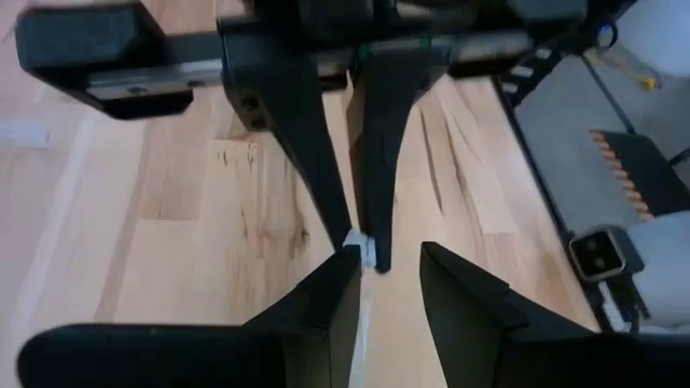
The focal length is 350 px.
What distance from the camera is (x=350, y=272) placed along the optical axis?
0.270 feet

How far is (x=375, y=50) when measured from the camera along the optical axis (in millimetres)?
118

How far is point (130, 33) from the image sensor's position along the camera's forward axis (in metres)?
0.100

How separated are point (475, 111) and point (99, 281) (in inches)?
16.83

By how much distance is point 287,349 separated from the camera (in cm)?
3.7

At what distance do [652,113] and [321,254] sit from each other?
288.8cm

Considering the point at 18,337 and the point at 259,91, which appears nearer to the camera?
the point at 259,91

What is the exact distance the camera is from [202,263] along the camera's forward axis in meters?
0.255

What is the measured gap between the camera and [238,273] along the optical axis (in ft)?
0.849

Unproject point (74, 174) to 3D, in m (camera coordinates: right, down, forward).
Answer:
(-0.207, -0.018, 0.262)

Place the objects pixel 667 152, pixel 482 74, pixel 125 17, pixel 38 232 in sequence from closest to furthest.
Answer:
pixel 125 17 → pixel 482 74 → pixel 38 232 → pixel 667 152

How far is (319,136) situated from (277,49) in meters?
0.031

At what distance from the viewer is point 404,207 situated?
33.5 centimetres

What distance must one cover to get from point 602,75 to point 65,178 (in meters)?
2.970

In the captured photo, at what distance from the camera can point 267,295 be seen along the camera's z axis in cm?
25.6

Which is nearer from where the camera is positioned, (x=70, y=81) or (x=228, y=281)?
(x=70, y=81)

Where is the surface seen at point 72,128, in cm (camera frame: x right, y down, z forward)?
(-22.3, -5.6, 28.0)

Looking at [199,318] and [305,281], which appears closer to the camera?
[305,281]

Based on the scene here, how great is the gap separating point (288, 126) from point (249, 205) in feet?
0.614

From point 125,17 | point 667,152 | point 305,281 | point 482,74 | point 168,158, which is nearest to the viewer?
point 305,281

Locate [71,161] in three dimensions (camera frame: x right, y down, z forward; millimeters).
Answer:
(-213, -28, 266)

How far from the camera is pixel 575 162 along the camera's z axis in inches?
68.62

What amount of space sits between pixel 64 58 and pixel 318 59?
0.076 meters
